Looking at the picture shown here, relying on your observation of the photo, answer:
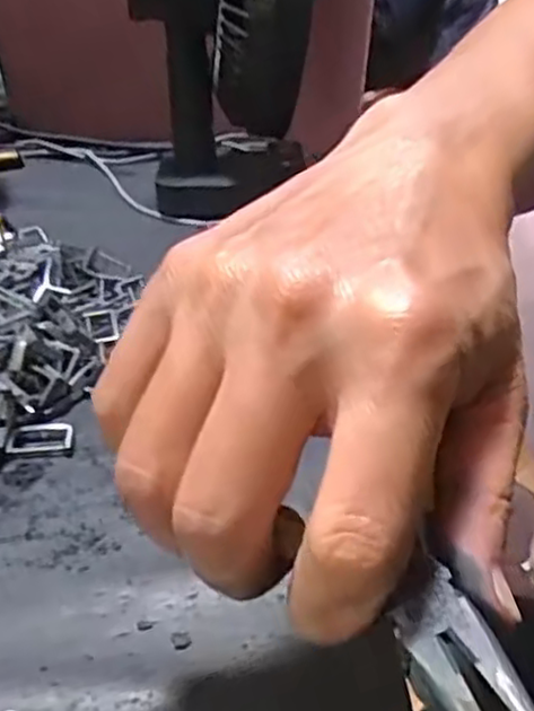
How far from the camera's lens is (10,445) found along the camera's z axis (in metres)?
0.332

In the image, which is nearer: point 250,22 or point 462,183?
point 462,183

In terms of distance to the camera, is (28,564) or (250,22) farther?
(250,22)

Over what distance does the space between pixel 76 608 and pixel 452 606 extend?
15.1 cm

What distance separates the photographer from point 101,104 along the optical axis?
3.243 feet

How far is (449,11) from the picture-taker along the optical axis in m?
1.448

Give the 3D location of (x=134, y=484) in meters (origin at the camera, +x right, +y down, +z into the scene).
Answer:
(-0.027, 0.028, 0.167)

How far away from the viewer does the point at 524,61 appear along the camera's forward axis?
0.280 m

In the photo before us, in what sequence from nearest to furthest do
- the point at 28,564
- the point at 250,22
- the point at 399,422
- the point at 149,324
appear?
the point at 399,422
the point at 149,324
the point at 28,564
the point at 250,22

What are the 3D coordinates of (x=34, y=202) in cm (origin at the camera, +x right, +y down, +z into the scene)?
(-15.9, -10.3, 58.7)

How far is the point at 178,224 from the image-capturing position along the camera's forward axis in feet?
1.840

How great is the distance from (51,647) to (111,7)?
720 millimetres

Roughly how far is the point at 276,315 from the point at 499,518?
6.4 cm

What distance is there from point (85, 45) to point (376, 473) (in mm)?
824

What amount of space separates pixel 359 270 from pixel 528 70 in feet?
0.512

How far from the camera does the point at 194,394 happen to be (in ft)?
0.544

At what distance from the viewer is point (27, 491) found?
1.016ft

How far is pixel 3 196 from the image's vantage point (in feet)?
1.988

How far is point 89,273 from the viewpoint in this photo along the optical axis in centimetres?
46.1

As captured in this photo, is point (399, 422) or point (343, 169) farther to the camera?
point (343, 169)

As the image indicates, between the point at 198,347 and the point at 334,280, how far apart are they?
3.2 cm

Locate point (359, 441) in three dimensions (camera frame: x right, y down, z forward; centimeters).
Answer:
(1.8, 1.7, 14.8)

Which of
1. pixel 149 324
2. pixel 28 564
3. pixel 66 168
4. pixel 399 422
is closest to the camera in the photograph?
pixel 399 422
